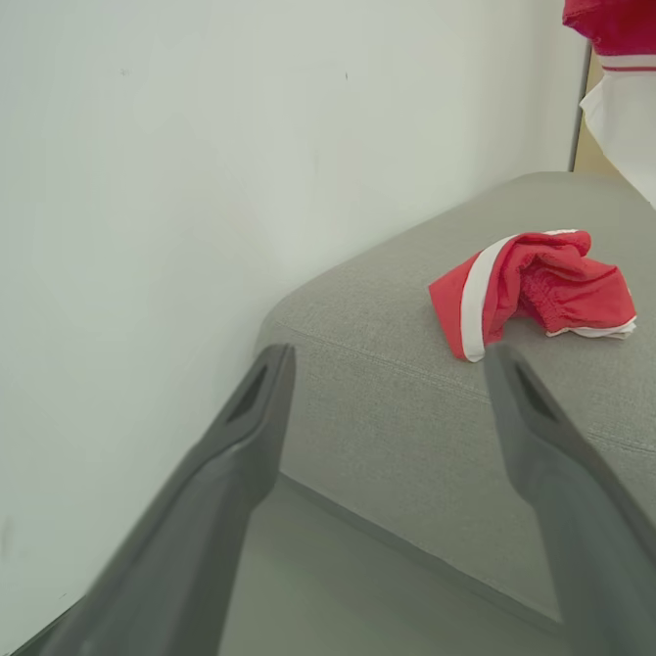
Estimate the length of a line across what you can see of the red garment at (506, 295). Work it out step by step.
True size ~ 18.4 cm
Edge pixels: (435, 307), (623, 277)
Size in pixels = sqrt((623 - 435)**2 + (307 - 277)**2) = 190 px
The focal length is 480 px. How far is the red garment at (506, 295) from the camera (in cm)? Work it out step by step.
Depth = focal length * true size / size in pixels = 480 * 18.4 / 190 = 46.5 cm
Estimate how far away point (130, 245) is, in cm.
50.3
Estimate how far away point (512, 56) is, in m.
1.159
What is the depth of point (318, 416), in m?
0.563
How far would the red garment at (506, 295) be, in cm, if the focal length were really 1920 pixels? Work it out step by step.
Depth = focal length * true size / size in pixels = 1920 * 18.4 / 190 = 185.9 cm
